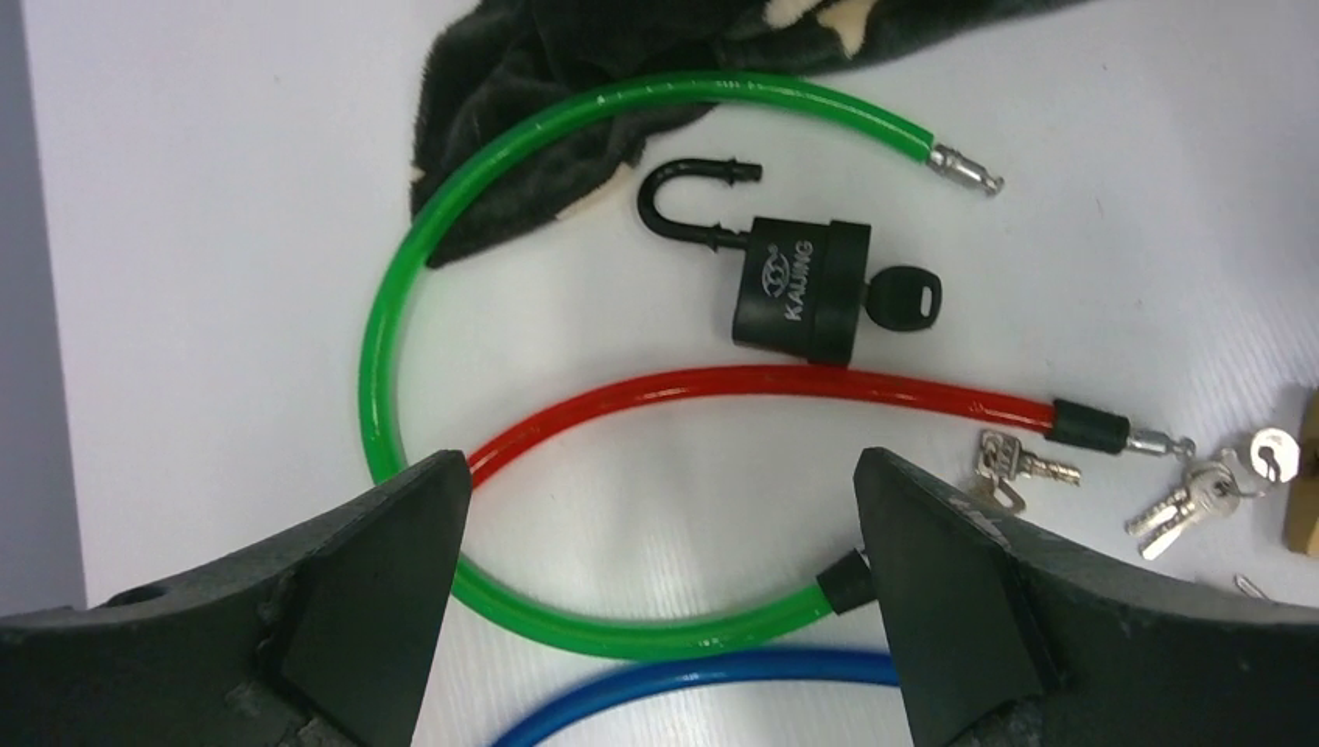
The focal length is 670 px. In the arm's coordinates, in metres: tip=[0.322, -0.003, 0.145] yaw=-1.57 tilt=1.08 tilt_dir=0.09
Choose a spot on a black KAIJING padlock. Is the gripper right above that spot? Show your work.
Black KAIJING padlock: at (803, 296)
Where the gripper would land: (712, 479)
Gap right in the picture: about 0.038 m
Gap up in the picture: about 0.069 m
Picture right, in the arm's axes = (cos(yaw), sin(yaw)) = (cos(-1.57), sin(-1.57)) = (0.001, -1.000)
Picture up, in the arm's axes = (-sin(yaw), cos(yaw)) = (1.000, 0.001)
Move = gap right * picture right + gap up * picture up = 0.038 * (0.001, -1.000) + 0.069 * (1.000, 0.001) = (0.069, -0.038) m
New position = tip + move = (0.322, -0.003) + (0.069, -0.038) = (0.391, -0.041) m
Length of the move = sqrt(0.069^2 + (-0.038)^2) = 0.079 m
Lined up (within 0.02 m)? 0.079 >= 0.02, so no
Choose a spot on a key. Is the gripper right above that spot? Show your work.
Key: at (1206, 497)
Where the gripper would land: (712, 479)
Gap right in the picture: about 0.189 m
Gap up in the picture: about -0.008 m
Picture right, in the arm's axes = (cos(yaw), sin(yaw)) = (cos(-1.57), sin(-1.57)) = (0.001, -1.000)
Picture up, in the arm's axes = (-sin(yaw), cos(yaw)) = (1.000, 0.001)
Move = gap right * picture right + gap up * picture up = 0.189 * (0.001, -1.000) + (-0.008) * (1.000, 0.001) = (-0.008, -0.189) m
New position = tip + move = (0.322, -0.003) + (-0.008, -0.189) = (0.314, -0.192) m
Length of the move = sqrt((-0.008)^2 + (-0.189)^2) = 0.189 m
Lined up (within 0.02 m)? 0.189 >= 0.02, so no
